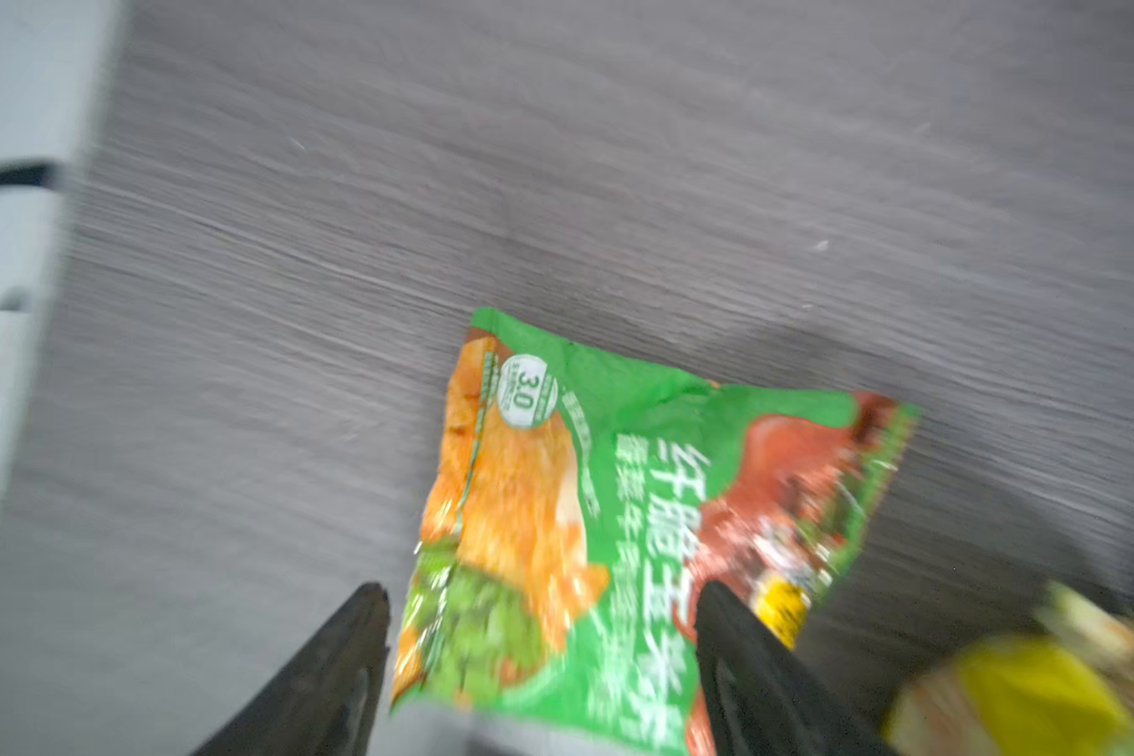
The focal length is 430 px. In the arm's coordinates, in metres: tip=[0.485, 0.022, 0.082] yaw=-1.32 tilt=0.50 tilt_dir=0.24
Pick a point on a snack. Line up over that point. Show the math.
Snack: at (606, 464)
Where the gripper would land: (532, 547)
Gap right in the picture ≈ 0.023 m
Gap up in the picture ≈ 0.024 m
Picture right, in the arm's axes = (cos(yaw), sin(yaw)) = (cos(-1.32), sin(-1.32)) = (0.248, -0.969)
Picture up, in the arm's axes = (-sin(yaw), cos(yaw)) = (0.969, 0.248)
Move = gap right × picture right + gap up × picture up = 0.023 × (0.248, -0.969) + 0.024 × (0.969, 0.248) = (0.029, -0.016) m
Target = tip + move = (0.485, 0.022) + (0.029, -0.016) = (0.514, 0.006) m
Distance to move = √(0.029² + (-0.016)²) = 0.033 m
Lined up before moving (within 0.02 m)? 0.033 ≥ 0.02, so no
